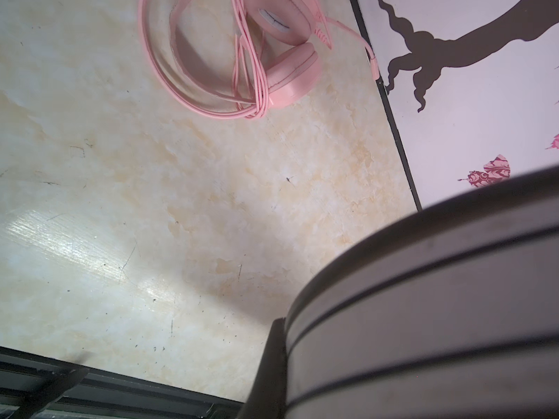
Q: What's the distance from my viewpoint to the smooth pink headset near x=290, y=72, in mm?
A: about 292mm
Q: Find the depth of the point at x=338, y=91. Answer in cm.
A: about 45.5cm
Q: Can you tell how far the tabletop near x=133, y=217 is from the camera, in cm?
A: about 33.9cm
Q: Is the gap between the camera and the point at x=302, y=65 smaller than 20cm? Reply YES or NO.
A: NO
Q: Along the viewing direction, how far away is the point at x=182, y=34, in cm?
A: about 30.2cm
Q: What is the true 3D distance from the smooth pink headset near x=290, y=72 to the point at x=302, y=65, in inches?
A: about 0.7in
